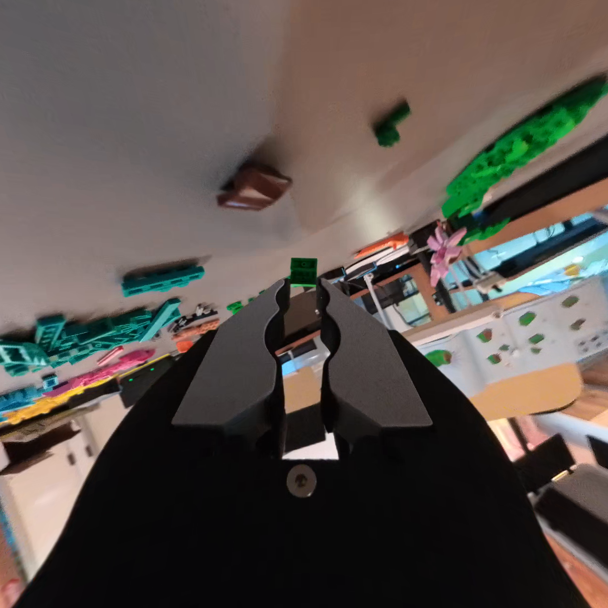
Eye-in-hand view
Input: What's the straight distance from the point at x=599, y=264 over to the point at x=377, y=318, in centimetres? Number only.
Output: 498.6
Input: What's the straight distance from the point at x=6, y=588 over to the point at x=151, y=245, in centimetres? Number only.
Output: 417.1
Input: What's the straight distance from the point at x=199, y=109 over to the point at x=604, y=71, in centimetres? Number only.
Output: 18.5
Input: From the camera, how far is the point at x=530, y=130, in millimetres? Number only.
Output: 132
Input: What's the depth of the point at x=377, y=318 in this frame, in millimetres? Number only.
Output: 2499
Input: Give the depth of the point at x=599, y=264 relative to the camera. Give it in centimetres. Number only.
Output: 449.7
